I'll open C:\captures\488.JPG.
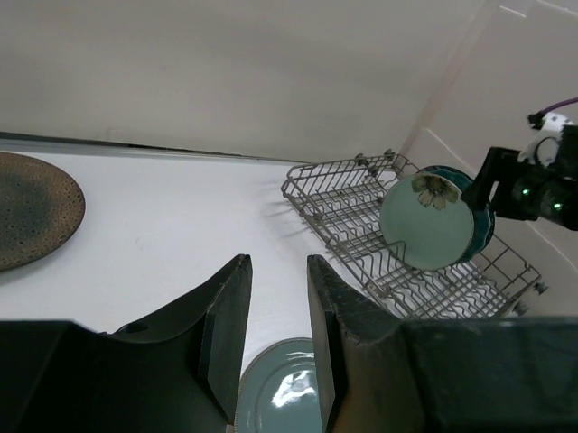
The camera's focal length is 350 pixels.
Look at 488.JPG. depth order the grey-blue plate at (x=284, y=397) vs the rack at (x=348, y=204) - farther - the rack
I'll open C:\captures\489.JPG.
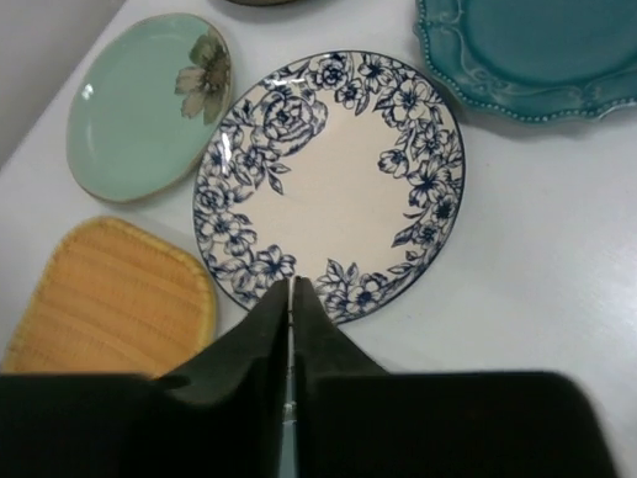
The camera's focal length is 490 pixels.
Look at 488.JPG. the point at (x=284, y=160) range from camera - 913 mm
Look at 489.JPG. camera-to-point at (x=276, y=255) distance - 371 mm
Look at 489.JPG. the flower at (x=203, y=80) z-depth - 443 mm
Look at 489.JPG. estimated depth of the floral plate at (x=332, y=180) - 371 mm
